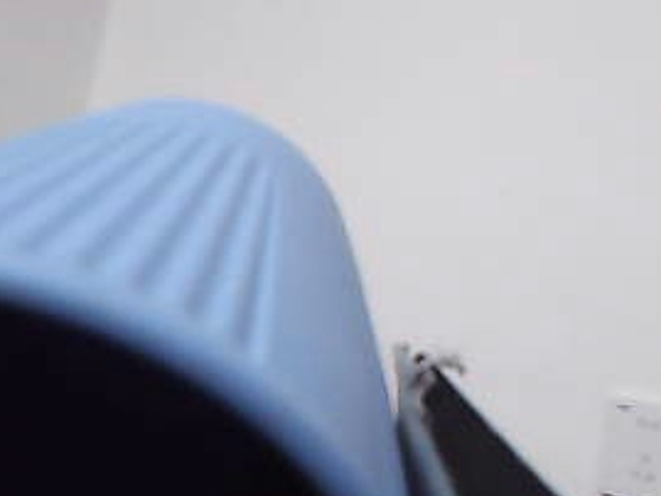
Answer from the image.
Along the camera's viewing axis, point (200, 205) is 11.6 centimetres out.
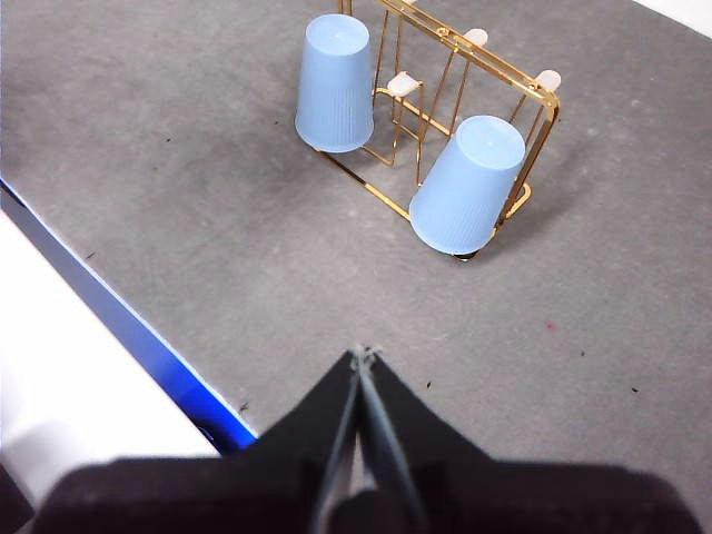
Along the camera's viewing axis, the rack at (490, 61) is 40.9 centimetres out.
